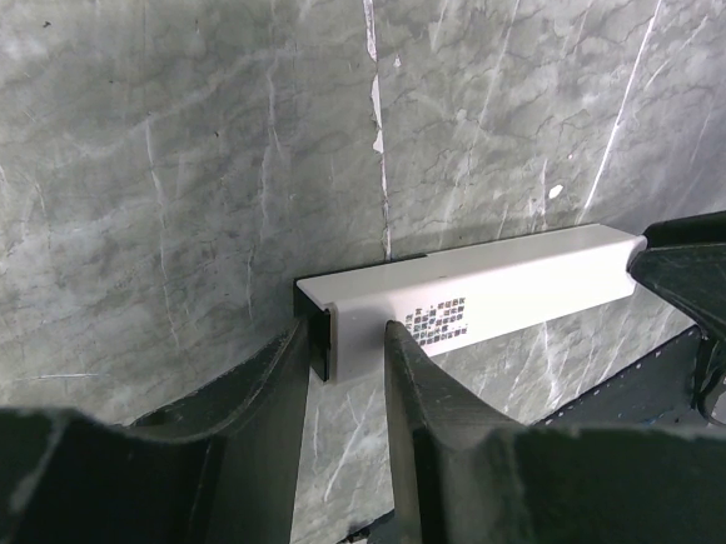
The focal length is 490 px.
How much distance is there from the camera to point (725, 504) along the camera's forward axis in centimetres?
3.1

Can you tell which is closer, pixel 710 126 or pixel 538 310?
pixel 538 310

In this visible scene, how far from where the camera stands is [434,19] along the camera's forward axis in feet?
0.486

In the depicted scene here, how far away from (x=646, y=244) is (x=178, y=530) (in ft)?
0.691

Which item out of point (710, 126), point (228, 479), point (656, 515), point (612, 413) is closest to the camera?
point (656, 515)

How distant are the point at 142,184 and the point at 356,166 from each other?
6.2 cm

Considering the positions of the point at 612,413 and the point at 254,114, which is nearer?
the point at 254,114

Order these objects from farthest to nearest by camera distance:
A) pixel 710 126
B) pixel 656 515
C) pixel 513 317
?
pixel 710 126 > pixel 513 317 > pixel 656 515

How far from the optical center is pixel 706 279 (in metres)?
0.186

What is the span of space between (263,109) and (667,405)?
1.191 ft

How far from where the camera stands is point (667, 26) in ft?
0.674

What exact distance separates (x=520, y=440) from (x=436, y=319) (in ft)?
0.416

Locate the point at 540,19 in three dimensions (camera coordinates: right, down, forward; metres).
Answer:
(0.062, -0.088, 0.169)

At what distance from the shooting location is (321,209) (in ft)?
0.500

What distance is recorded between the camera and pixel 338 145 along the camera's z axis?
0.147m

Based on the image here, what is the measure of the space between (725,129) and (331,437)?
261 millimetres

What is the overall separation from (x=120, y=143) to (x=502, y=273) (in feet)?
0.399

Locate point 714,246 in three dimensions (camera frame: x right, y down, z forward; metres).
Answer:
(0.133, -0.009, 0.182)

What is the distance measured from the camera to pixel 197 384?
15.2 cm

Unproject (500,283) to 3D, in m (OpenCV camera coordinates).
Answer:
(0.047, 0.004, 0.169)

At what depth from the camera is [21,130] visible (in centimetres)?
10.7

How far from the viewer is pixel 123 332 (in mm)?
135

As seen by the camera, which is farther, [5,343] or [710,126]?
[710,126]
